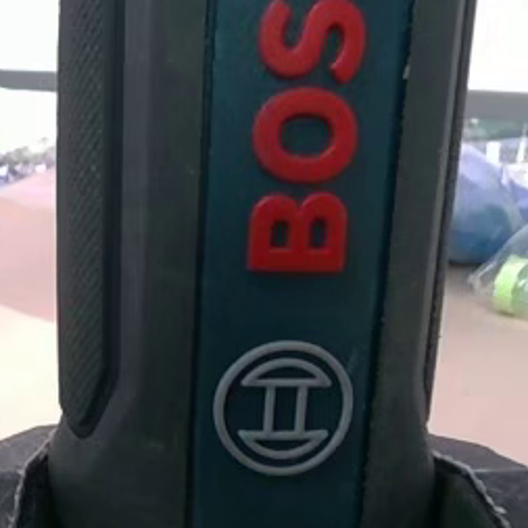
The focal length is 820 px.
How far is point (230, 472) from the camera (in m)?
0.07
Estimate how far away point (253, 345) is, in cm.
6.4
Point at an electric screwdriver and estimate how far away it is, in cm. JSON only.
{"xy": [264, 51], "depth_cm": 5.9}
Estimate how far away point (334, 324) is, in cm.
6.4
